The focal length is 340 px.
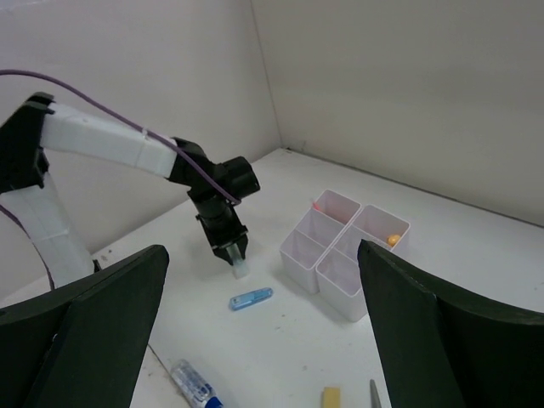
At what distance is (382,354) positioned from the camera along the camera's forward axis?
4.64 inches

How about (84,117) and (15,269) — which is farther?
(15,269)

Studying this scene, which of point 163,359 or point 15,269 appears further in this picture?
point 15,269

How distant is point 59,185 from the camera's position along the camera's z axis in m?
0.796

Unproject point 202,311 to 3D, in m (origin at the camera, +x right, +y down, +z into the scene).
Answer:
(-0.139, 0.206, 0.655)

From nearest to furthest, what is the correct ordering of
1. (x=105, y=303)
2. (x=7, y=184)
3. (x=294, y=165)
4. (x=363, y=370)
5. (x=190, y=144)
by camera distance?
(x=105, y=303)
(x=7, y=184)
(x=363, y=370)
(x=190, y=144)
(x=294, y=165)

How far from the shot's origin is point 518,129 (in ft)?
2.082

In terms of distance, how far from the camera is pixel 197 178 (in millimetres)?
548

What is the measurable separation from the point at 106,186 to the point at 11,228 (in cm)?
22.3

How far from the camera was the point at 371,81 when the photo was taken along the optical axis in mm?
823

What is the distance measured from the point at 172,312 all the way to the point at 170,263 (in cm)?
14.8

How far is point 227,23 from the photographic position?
96.0 cm

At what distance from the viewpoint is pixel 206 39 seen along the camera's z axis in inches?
36.74

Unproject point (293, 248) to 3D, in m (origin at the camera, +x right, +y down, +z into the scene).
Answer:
(0.041, 0.086, 0.689)

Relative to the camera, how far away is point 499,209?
739 mm

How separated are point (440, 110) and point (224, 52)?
2.036ft

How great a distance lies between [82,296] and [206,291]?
0.635 m

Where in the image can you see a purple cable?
[98, 105]
